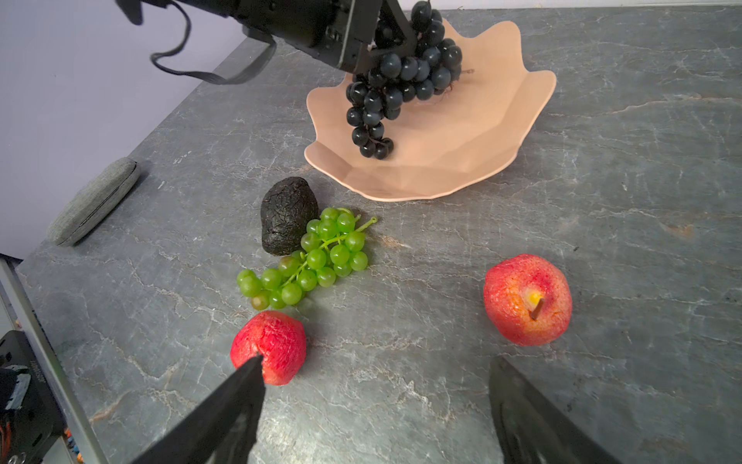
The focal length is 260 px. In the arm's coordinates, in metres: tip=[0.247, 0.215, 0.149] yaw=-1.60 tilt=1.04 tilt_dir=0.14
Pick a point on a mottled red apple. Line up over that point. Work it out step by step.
Mottled red apple: at (526, 289)
Spot straight below the gripper: (418, 383)
Error right in the picture ~ 0.083 m
Error up in the picture ~ 0.048 m
Picture right, in the arm's axes = (cos(yaw), sin(yaw)) = (cos(-1.60), sin(-1.60)) = (-0.029, -1.000)
Picture up, in the arm's axes = (-sin(yaw), cos(yaw)) = (1.000, -0.029)
Move = error right * picture right + error up * picture up = 0.083 * (-0.029, -1.000) + 0.048 * (1.000, -0.029) = (0.046, -0.084) m
New position = tip + move = (0.247, 0.215) + (0.046, -0.084) = (0.293, 0.131) m
Length of the move = sqrt(0.046**2 + (-0.084)**2) = 0.096 m
Lined up already (within 0.02 m)? 0.096 >= 0.02, so no
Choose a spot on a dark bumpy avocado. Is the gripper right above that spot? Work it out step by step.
Dark bumpy avocado: at (290, 208)
Spot straight below the gripper: (418, 383)
Error right in the picture ~ -0.111 m
Error up in the picture ~ 0.145 m
Picture right, in the arm's axes = (cos(yaw), sin(yaw)) = (cos(-1.60), sin(-1.60)) = (-0.029, -1.000)
Picture up, in the arm's axes = (-sin(yaw), cos(yaw)) = (1.000, -0.029)
Move = error right * picture right + error up * picture up = -0.111 * (-0.029, -1.000) + 0.145 * (1.000, -0.029) = (0.148, 0.107) m
New position = tip + move = (0.247, 0.215) + (0.148, 0.107) = (0.395, 0.322) m
Length of the move = sqrt(0.148**2 + 0.107**2) = 0.183 m
Lined up (within 0.02 m)? 0.183 >= 0.02, so no
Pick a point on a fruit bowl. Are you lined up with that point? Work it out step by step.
Fruit bowl: at (457, 136)
Spot straight below the gripper: (418, 383)
Error right in the picture ~ 0.069 m
Error up in the picture ~ 0.232 m
Picture right, in the arm's axes = (cos(yaw), sin(yaw)) = (cos(-1.60), sin(-1.60)) = (-0.029, -1.000)
Picture up, in the arm's axes = (-sin(yaw), cos(yaw)) = (1.000, -0.029)
Move = error right * picture right + error up * picture up = 0.069 * (-0.029, -1.000) + 0.232 * (1.000, -0.029) = (0.230, -0.076) m
New position = tip + move = (0.247, 0.215) + (0.230, -0.076) = (0.477, 0.139) m
Length of the move = sqrt(0.230**2 + (-0.076)**2) = 0.242 m
Lined up (within 0.02 m)? 0.242 >= 0.02, so no
